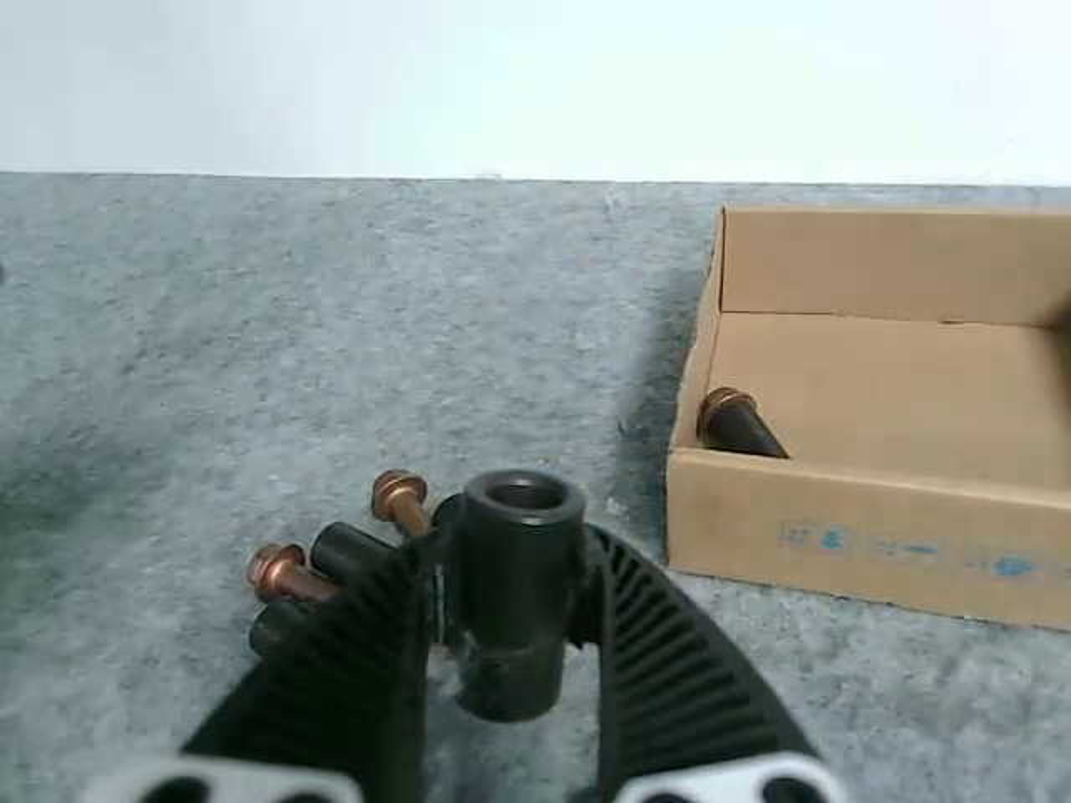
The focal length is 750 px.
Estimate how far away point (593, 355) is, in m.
0.326
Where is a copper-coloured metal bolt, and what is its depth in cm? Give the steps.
Pixel: (399, 492)
Edge pixels: (372, 503), (422, 503)
Span in the image = 422 - 372 = 50 px
True span ≈ 1.7 cm
Depth = focal length · true span / span in the image = 750 · 1.7 / 50 = 25.5 cm
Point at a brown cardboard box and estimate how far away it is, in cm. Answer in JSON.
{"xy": [897, 347], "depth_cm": 30.6}
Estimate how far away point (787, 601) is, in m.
0.226
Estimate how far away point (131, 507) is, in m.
0.285
